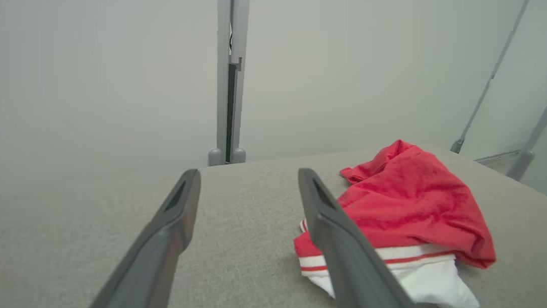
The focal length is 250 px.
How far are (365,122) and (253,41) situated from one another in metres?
0.498

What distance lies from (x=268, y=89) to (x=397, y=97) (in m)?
0.490

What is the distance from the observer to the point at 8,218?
0.839 ft

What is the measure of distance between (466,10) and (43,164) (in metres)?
1.319

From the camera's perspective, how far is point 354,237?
7.2 cm

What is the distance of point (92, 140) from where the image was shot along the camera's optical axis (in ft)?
1.897

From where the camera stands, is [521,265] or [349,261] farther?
[521,265]

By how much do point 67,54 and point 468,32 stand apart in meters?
1.188

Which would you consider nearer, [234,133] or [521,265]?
[521,265]

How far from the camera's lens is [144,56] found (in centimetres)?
54.8

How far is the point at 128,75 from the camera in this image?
1.808ft

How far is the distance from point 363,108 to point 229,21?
0.520 meters

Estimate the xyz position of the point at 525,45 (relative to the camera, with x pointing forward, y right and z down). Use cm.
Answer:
(98.1, 98.1, -42.5)

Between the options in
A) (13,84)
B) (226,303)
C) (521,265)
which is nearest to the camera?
(226,303)

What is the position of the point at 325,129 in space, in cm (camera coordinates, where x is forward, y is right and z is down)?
(85.0, 17.4, -8.1)

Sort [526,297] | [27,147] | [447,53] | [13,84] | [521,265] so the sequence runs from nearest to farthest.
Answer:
[526,297] < [521,265] < [13,84] < [27,147] < [447,53]

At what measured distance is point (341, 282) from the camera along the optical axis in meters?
0.067

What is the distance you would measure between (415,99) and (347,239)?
1.022 m

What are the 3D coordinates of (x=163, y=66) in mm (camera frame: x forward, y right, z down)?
(574, -262, -210)

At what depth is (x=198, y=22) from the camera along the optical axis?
56.5 centimetres

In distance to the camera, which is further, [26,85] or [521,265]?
[26,85]

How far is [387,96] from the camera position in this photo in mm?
880

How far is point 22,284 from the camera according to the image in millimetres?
189
